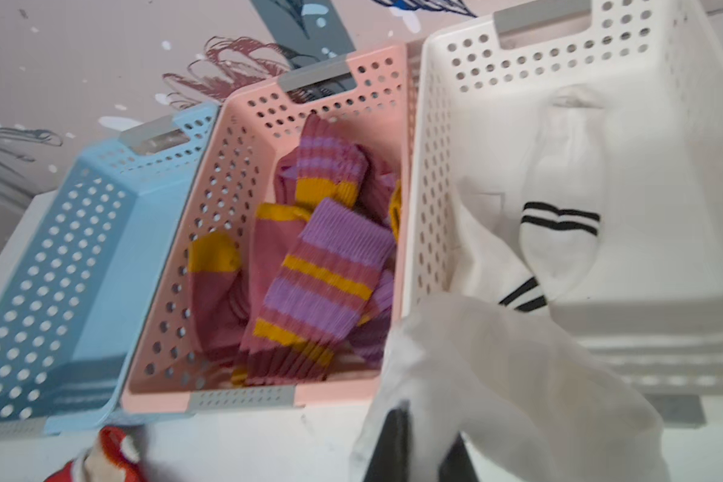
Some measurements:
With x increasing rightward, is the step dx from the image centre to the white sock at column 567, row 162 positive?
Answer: Yes
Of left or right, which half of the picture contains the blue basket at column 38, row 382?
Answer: Left
